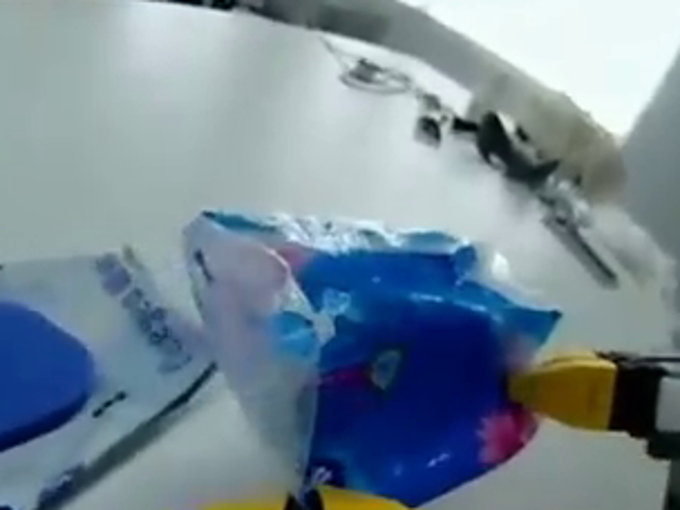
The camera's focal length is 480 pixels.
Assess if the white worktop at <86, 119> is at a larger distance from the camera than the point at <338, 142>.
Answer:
no
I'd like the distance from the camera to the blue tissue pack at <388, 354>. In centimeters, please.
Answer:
13.8 cm
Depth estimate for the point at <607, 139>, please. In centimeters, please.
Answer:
122.2 cm
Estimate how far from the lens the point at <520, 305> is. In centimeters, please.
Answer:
17.8 cm
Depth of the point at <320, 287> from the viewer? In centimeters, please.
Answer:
13.9 cm
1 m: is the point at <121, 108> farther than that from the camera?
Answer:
no
